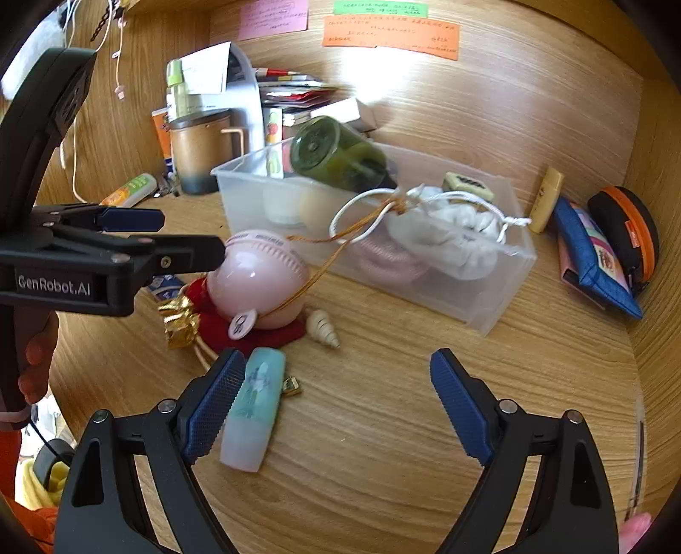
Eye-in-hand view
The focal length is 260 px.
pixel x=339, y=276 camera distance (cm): 22
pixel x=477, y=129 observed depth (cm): 29
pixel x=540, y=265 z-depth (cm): 25
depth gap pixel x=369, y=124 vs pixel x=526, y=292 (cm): 12
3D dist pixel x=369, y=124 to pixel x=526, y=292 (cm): 30
